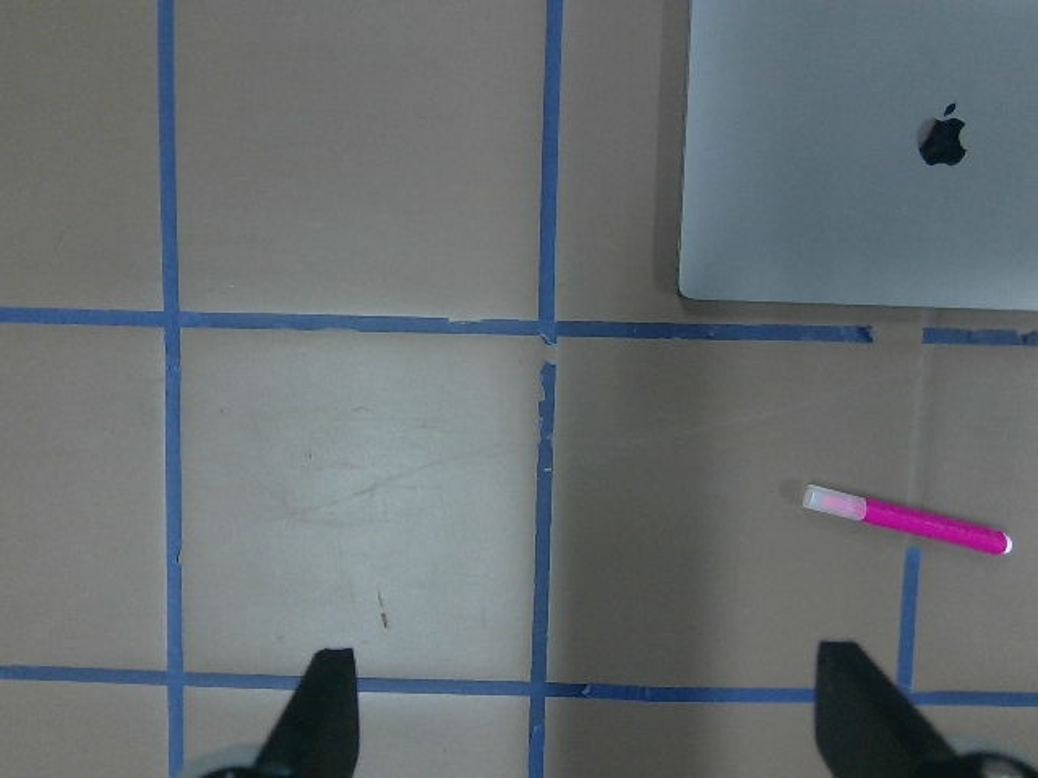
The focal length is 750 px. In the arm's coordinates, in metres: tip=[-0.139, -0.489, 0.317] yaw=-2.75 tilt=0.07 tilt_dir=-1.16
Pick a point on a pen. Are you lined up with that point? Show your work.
Pen: at (837, 503)
Spot straight below the gripper: (547, 457)
Gap right in the image ≈ 0.183 m
Gap up in the image ≈ -0.031 m
Image right, in the arm's axes = (cos(yaw), sin(yaw)) = (cos(-2.75), sin(-2.75)) = (-0.924, -0.382)
Image up, in the arm's axes = (-sin(yaw), cos(yaw)) = (0.382, -0.924)
Move = gap right · image right + gap up · image up = 0.183 · (-0.924, -0.382) + (-0.031) · (0.382, -0.924) = (-0.181, -0.041) m
Goal = tip + move = (-0.139, -0.489) + (-0.181, -0.041) = (-0.320, -0.530) m
Length of the move = √((-0.181)² + (-0.041)²) = 0.186 m
Lined up (within 0.02 m)? 0.186 ≥ 0.02, so no
